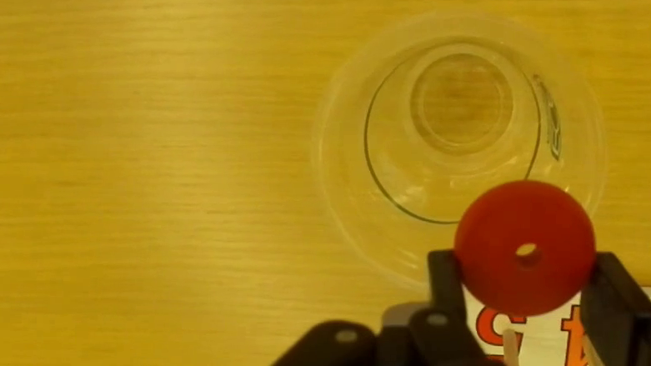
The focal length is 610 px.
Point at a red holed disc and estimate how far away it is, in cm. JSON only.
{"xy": [527, 217], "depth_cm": 16.2}
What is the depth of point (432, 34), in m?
0.287
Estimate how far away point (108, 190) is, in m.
0.326
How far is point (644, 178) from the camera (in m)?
0.303
